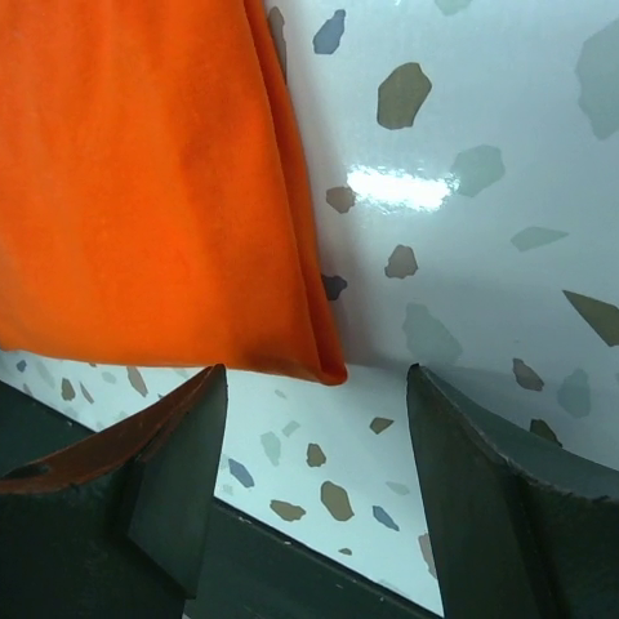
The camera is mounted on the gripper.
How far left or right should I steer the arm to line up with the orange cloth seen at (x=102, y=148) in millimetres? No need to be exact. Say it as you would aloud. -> sixty-six millimetres left
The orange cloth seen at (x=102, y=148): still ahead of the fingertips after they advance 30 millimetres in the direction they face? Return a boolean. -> true
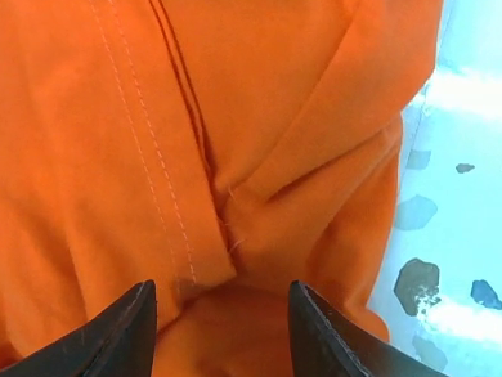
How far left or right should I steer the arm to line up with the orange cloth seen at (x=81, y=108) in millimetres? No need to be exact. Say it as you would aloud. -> forty-five millimetres left
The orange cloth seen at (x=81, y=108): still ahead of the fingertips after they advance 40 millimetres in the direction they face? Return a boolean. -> true
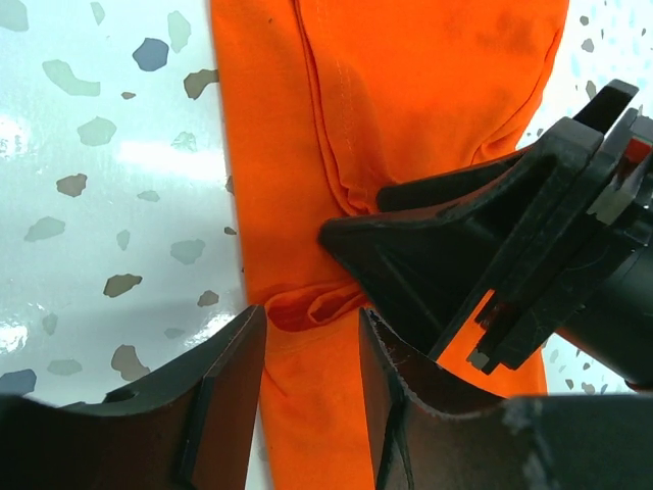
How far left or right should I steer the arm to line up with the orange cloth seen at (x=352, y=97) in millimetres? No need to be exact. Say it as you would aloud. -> nineteen millimetres right
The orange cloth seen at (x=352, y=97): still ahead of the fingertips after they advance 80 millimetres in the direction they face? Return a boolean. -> true
